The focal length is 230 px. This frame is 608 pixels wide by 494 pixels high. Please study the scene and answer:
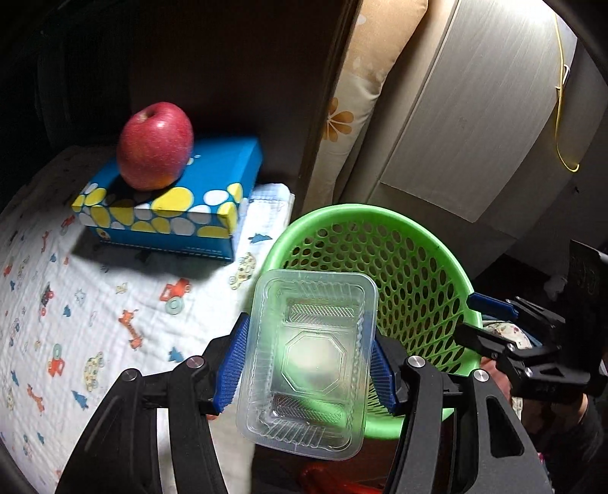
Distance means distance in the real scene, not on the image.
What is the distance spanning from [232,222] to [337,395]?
0.17 metres

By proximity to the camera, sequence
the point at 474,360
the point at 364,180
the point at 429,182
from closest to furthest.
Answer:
1. the point at 474,360
2. the point at 429,182
3. the point at 364,180

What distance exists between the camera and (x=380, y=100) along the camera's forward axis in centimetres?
57.1

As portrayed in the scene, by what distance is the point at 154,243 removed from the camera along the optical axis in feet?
0.78

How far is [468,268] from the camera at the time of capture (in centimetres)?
81.3

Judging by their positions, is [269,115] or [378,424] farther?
[269,115]

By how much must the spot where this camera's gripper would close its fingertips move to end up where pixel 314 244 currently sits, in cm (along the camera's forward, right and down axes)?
(15.9, 1.3, -5.3)

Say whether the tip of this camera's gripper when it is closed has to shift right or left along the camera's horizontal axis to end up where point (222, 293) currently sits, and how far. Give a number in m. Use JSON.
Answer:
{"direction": "left", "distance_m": 0.087}

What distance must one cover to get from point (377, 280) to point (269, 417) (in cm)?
31.8

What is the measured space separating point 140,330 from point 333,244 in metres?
0.27

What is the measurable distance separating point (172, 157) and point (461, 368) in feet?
1.21

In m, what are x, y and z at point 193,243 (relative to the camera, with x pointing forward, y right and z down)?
(0.234, -0.119, -0.017)

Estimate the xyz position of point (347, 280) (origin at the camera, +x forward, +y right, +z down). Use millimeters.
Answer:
(109, 21, 10)

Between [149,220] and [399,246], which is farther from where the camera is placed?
[399,246]

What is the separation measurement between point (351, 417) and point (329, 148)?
643 mm

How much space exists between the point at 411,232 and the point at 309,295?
242mm

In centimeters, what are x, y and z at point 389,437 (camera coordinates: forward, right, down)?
(13.8, 6.9, 14.3)

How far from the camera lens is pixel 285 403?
10.0 cm

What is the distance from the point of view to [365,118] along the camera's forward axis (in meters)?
0.53

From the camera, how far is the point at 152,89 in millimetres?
219

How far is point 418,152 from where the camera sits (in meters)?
0.48

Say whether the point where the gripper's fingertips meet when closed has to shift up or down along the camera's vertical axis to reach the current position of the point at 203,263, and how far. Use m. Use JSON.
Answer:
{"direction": "up", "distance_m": 0.029}

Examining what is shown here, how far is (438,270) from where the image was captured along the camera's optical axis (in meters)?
0.29

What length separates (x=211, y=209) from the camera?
0.636 feet

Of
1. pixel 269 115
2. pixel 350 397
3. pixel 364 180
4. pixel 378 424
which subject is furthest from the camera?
pixel 364 180

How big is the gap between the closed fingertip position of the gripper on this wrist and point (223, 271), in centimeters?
15.6

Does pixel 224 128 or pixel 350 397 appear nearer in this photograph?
pixel 350 397
